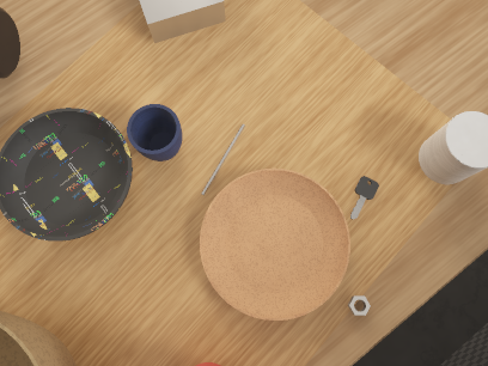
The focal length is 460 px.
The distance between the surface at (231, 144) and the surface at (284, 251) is 11 cm.
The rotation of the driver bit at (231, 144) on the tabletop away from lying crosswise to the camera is 61 degrees.
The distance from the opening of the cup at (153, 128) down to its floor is 5 cm.
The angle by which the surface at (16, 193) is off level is 49 degrees.
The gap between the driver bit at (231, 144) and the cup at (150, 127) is 4 cm.
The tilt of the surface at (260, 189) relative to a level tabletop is 25 degrees.
